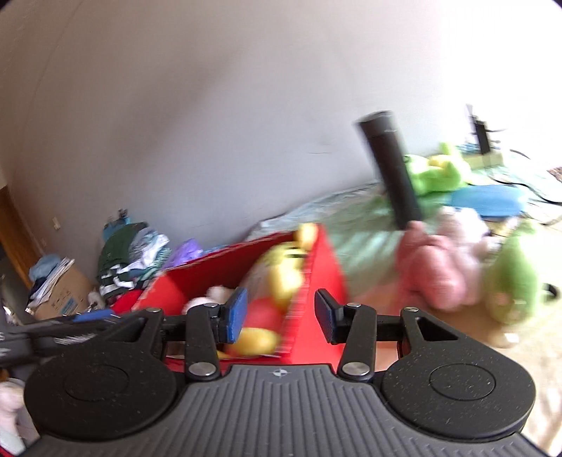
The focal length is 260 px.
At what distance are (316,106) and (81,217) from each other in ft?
4.340

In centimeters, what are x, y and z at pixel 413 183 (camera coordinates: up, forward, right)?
(7.5, 39.7, 22.2)

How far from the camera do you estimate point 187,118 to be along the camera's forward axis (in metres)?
0.705

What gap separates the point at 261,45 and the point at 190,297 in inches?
23.84

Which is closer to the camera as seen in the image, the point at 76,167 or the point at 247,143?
the point at 247,143

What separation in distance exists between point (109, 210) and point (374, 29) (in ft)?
4.002

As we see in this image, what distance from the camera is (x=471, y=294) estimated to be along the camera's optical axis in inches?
8.09

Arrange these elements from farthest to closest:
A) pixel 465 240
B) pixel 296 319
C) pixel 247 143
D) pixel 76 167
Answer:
pixel 76 167
pixel 247 143
pixel 465 240
pixel 296 319

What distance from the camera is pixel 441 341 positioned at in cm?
6.1

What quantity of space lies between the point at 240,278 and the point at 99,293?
85.5 centimetres

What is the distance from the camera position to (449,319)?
9.35 inches

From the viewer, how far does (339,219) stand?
571 millimetres

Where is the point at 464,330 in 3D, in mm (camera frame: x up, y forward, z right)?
(-111, 215, 198)

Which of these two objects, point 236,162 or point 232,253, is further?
point 236,162

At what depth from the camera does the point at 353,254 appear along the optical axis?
0.443 m

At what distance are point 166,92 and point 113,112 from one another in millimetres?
274

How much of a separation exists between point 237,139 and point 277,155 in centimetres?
12.4

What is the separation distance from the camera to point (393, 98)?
0.536 m

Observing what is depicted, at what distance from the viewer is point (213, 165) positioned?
767 mm

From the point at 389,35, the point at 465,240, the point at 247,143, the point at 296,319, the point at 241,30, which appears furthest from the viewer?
the point at 247,143

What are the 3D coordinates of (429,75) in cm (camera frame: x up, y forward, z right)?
(36.5, 47.5, 35.4)

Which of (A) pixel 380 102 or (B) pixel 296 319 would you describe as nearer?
(B) pixel 296 319

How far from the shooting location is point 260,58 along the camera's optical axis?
1.852ft
